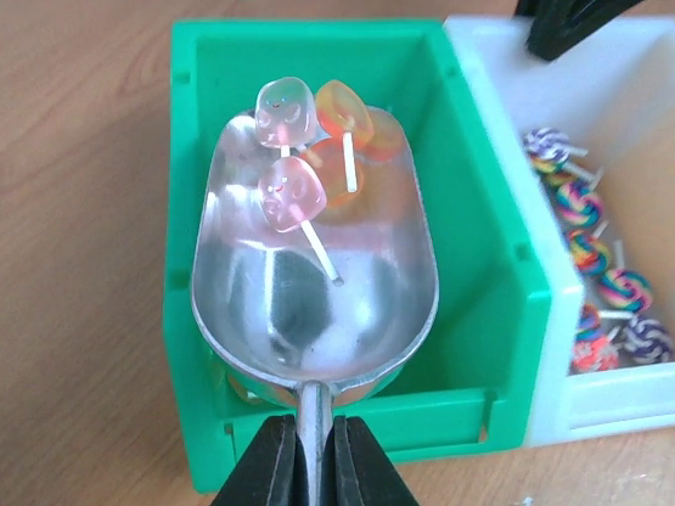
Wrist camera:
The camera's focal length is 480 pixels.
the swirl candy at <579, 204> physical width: 27mm
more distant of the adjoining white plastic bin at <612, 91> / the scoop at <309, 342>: The adjoining white plastic bin
